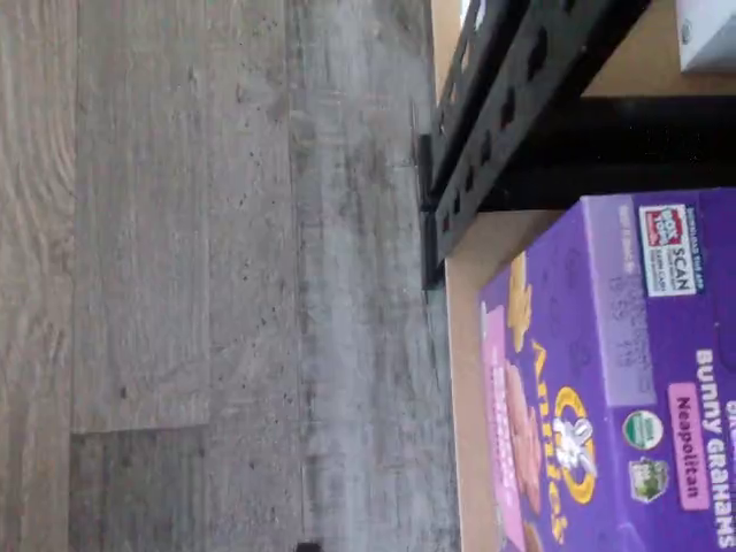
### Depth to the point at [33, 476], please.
42.8 centimeters

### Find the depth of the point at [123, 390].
44.0 centimeters

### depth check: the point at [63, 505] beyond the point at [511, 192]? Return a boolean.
true

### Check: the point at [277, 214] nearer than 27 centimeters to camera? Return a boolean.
false

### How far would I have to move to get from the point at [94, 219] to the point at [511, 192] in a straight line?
27.5 centimeters

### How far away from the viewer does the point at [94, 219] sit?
45.9 centimeters

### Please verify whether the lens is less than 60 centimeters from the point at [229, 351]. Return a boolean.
true

